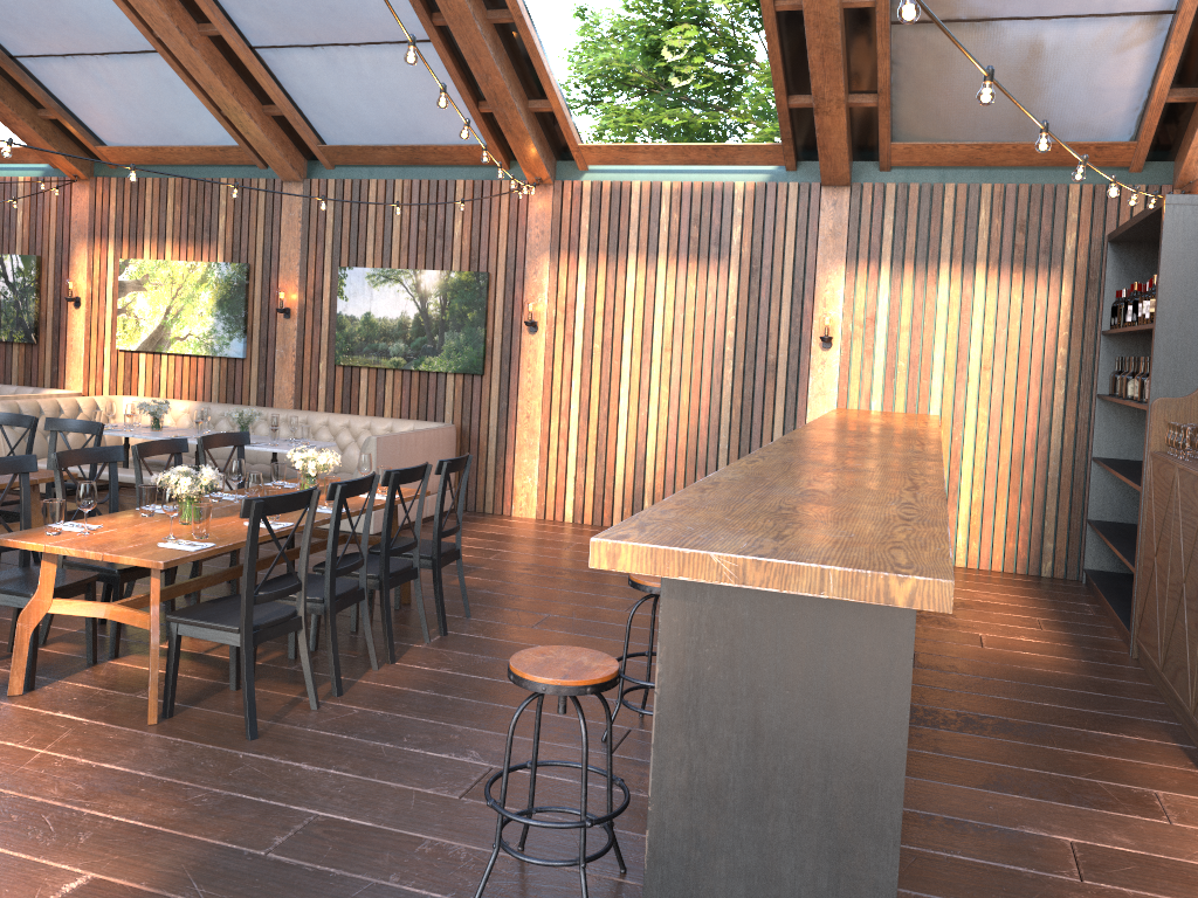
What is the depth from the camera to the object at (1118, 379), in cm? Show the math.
Edges: (1119, 356), (1116, 397)
Physical size across the line of sight ≈ 32.3 cm
Apparent size = √((1119 - 1116)² + (397 - 356)²) = 41 px
Focal length ≈ 1040 px
Distance = focal length × physical size / apparent size = 1040 × 32.3 / 41 = 819.3 cm
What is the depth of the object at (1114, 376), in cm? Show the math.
Edges: (1117, 356), (1113, 396)
Physical size across the line of sight ≈ 31.3 cm
Apparent size = √((1117 - 1113)² + (396 - 356)²) = 40 px
Distance = focal length × physical size / apparent size = 1040 × 31.3 / 40 = 813.8 cm
